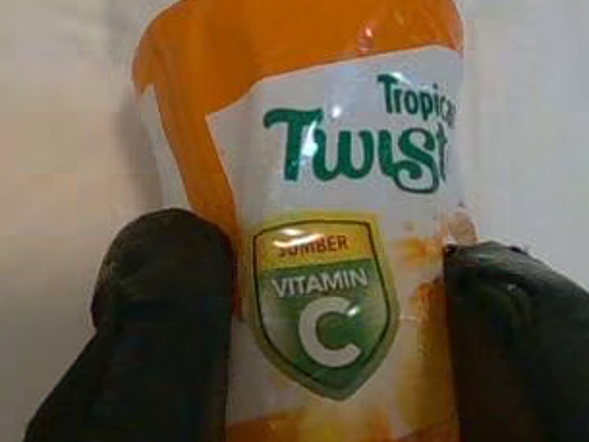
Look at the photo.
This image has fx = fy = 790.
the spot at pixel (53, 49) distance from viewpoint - 0.131 meters
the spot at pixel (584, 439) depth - 0.065 meters
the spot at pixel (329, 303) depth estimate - 0.092 meters
